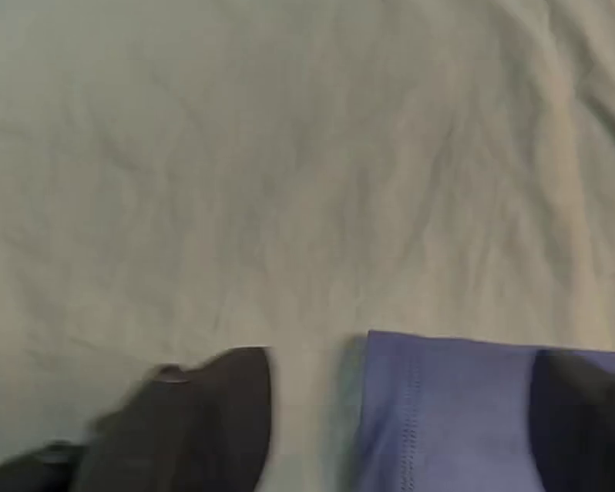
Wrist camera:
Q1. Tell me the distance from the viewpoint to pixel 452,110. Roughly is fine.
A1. 21 cm.

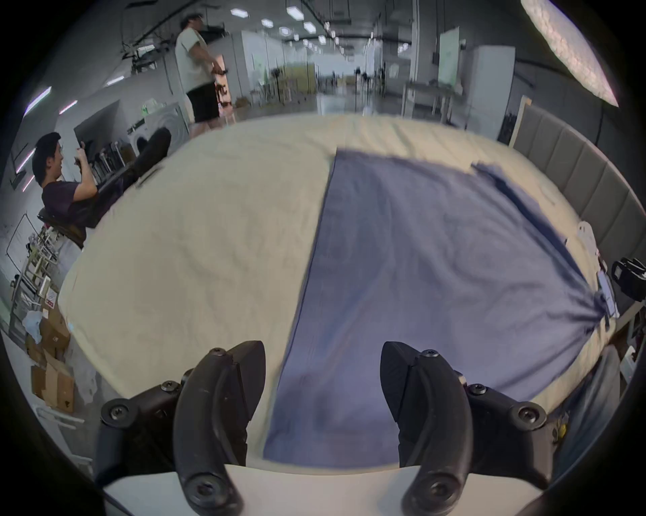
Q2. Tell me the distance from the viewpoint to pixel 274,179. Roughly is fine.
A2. 35 cm.

